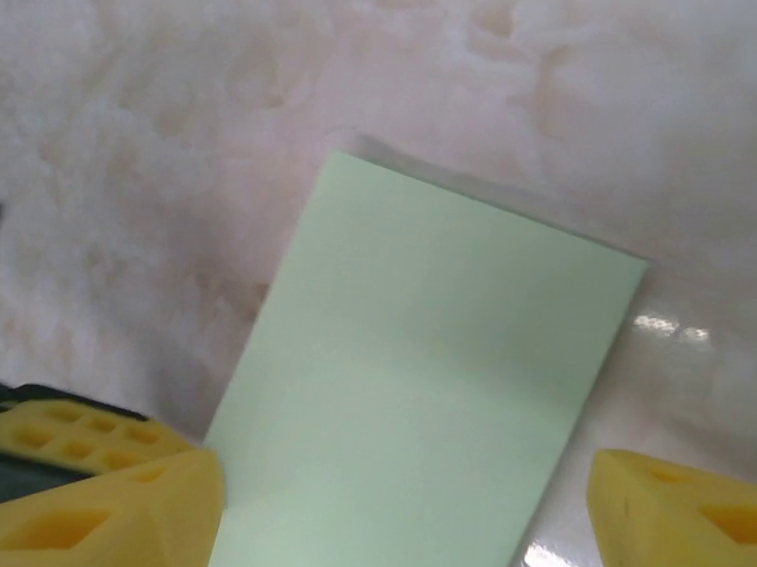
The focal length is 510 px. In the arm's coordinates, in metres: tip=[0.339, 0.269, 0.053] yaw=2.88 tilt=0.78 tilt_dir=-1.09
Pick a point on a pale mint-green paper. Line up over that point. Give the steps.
Pale mint-green paper: at (433, 335)
Where the gripper would land: (492, 437)
Error right in the image: about -0.015 m
Error up in the image: about 0.025 m
Image right, in the arm's axes = (cos(yaw), sin(yaw)) = (cos(2.88), sin(2.88)) = (-0.966, 0.259)
Image up, in the arm's axes = (-sin(yaw), cos(yaw)) = (-0.259, -0.966)
Move = error right * image right + error up * image up = -0.015 * (-0.966, 0.259) + 0.025 * (-0.259, -0.966) = (0.008, -0.028) m
New position = tip + move = (0.339, 0.269) + (0.008, -0.028) = (0.347, 0.241) m
Distance to move = sqrt(0.008^2 + (-0.028)^2) = 0.029 m
Lined up to begin with (within 0.02 m)? 0.029 >= 0.02, so no
